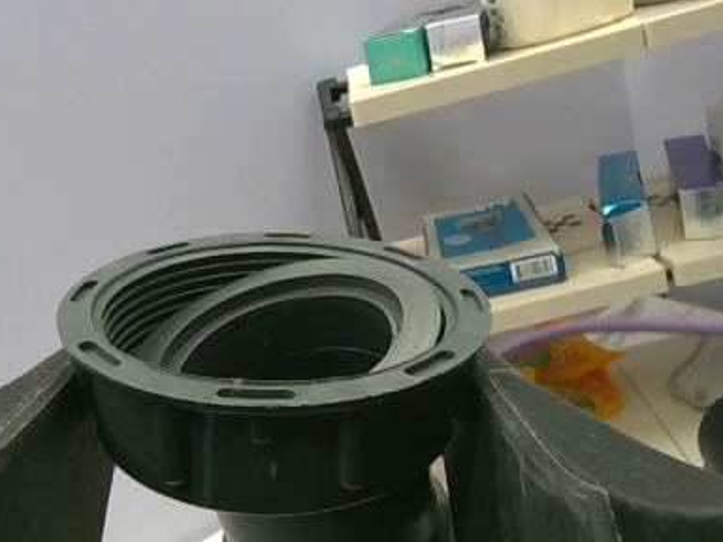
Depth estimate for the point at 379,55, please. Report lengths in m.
0.632 m
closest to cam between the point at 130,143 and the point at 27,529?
the point at 27,529
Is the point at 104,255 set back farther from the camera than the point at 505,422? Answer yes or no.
yes
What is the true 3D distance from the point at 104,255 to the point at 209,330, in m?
0.639 m
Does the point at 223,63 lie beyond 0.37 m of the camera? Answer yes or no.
yes
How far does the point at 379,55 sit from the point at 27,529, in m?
0.584 m
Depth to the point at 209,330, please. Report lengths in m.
0.134 m
